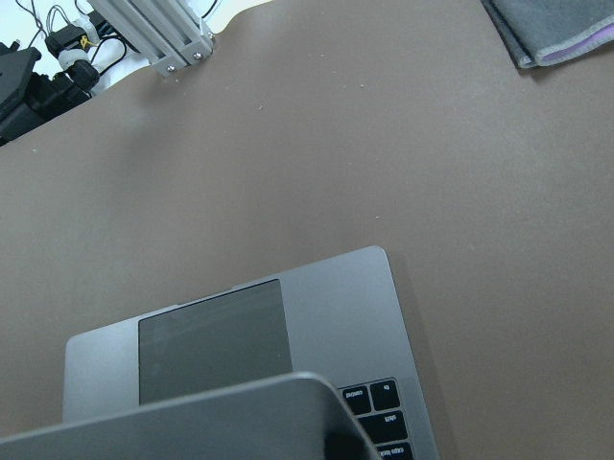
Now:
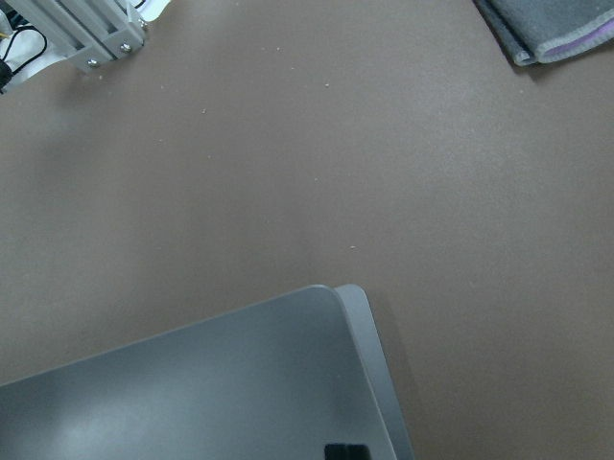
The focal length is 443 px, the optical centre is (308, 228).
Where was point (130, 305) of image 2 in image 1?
[201, 262]
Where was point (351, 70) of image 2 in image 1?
[382, 73]
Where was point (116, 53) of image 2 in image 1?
[190, 60]
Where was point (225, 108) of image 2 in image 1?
[278, 105]
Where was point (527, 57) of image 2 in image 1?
[529, 61]
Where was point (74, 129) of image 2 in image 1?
[155, 123]
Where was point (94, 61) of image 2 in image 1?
[172, 67]
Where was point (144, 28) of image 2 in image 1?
[212, 39]
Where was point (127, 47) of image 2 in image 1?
[198, 55]
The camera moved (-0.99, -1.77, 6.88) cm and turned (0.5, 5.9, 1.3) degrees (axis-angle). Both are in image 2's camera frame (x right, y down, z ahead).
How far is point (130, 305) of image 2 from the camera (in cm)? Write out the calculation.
In image 1: (201, 262)
Lens distortion: small
Corrected for the turn = (201, 262) rotated by (-0.5, -5.9, -1.3) degrees = (152, 270)
Shift in y = 270 − 305 = -35 px
Pixels from centre = 270 − 228 = 42 px
Depth = (focal length × move down − pixels from centre × move ahead) ÷ shift = (443 × (-1.77) − 42 × 6.88) ÷ (-35) = (-784.11 − 288.96) ÷ (-35) = -1073.07 ÷ (-35) = 30.7 cm
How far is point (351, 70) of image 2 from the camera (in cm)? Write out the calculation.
In image 1: (382, 73)
Lens distortion: small
Corrected for the turn = (382, 73) rotated by (-0.5, -5.9, -1.3) degrees = (332, 78)
Shift in x = 332 − 351 = -19 px
Pixels from centre = 332 − 308 = 24 px
Depth = (focal length × move right − pixels from centre × move ahead) ÷ shift = (443 × (-0.99) − 24 × 6.88) ÷ (-19) = (-438.57 − 165.12) ÷ (-19) = -603.69 ÷ (-19) = 31.8 cm
